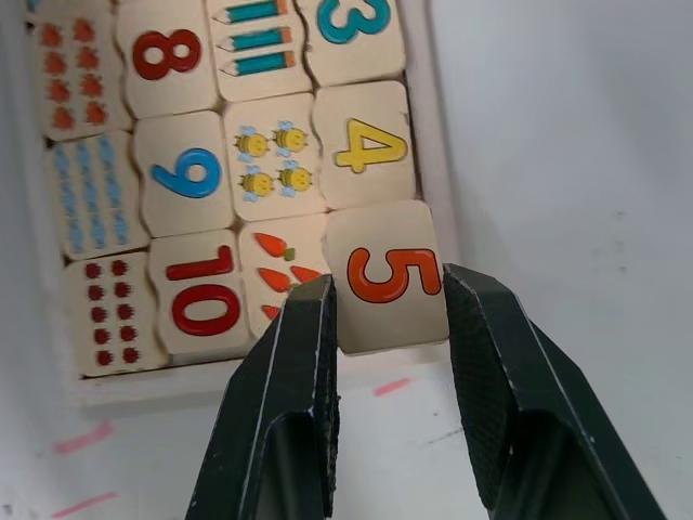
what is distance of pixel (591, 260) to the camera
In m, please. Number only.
0.127

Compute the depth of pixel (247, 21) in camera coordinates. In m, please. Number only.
0.124

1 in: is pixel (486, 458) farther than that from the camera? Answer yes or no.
Yes.

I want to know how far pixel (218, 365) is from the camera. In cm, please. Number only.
13.1

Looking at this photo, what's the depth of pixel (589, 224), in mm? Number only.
127

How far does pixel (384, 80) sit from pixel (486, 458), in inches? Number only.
4.0

